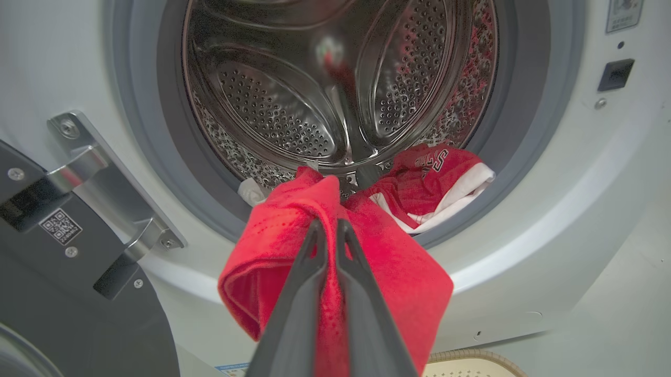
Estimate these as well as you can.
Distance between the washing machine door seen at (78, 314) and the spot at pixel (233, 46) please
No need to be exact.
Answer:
44 centimeters
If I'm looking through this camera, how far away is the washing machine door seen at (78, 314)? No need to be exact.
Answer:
16 centimeters
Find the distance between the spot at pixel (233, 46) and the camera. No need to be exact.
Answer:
43 centimeters
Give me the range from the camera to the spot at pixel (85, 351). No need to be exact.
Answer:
16 centimeters
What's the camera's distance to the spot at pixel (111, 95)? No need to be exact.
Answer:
17 centimeters
